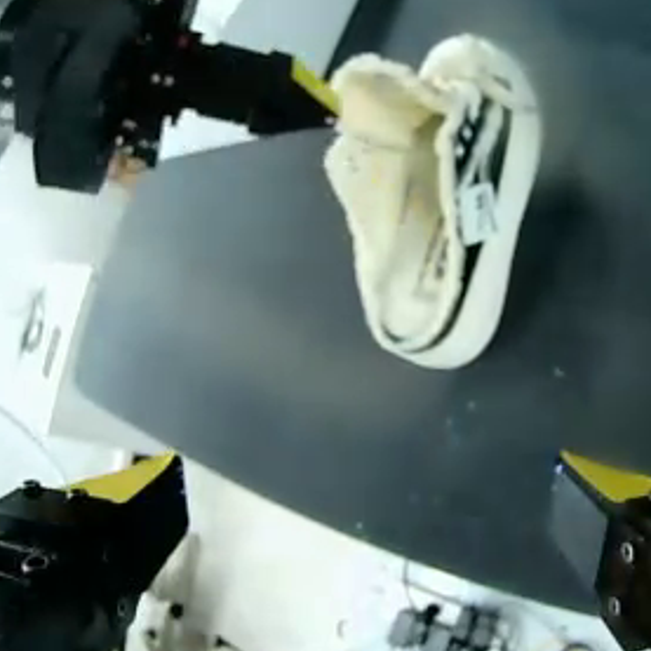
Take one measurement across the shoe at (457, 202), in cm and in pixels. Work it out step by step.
Actual size ≈ 12.8 cm
Endpoints: (334, 191), (524, 208)
Apparent size = √((524 - 334)² + (208 - 191)²) = 191 px
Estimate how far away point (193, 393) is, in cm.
48.2
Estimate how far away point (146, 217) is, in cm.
68.4
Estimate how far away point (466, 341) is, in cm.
30.4
